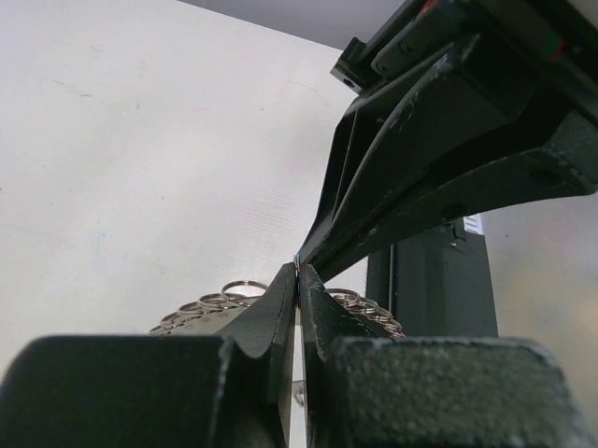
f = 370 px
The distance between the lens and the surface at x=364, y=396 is 36 millimetres.
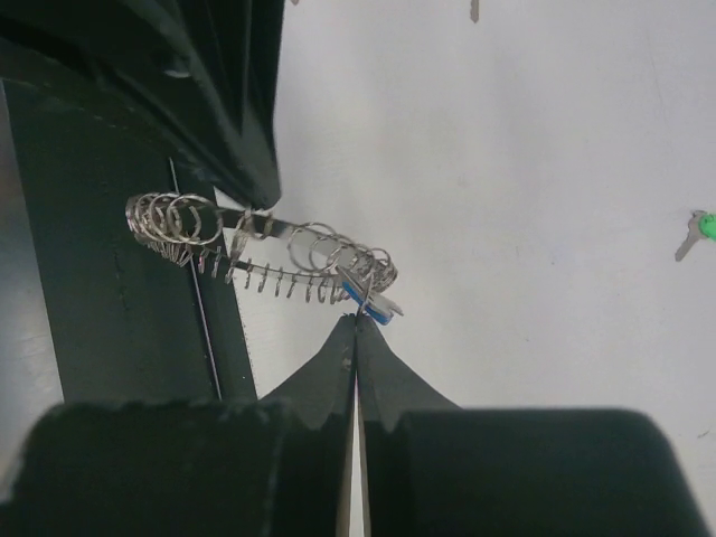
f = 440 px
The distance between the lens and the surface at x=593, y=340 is 419 millimetres.
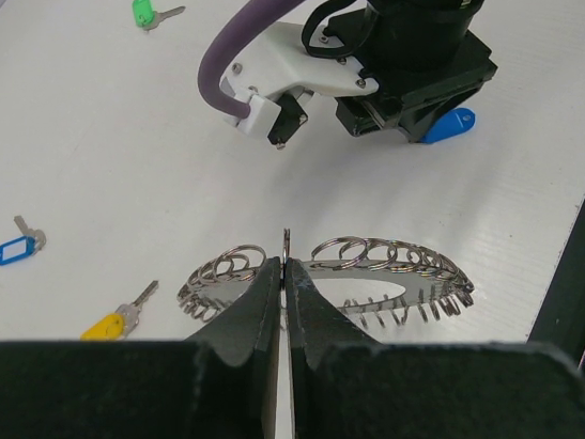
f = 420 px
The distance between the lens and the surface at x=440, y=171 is 336 millimetres.
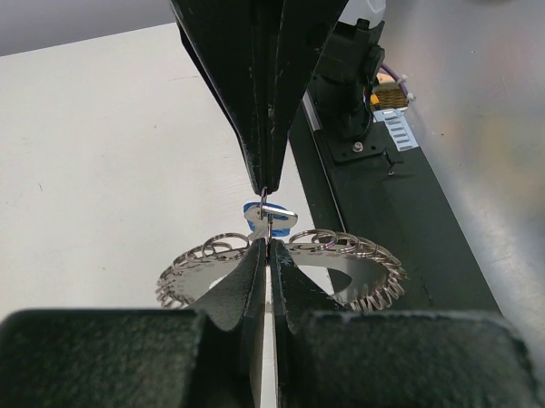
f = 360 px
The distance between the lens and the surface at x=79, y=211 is 460 millimetres.
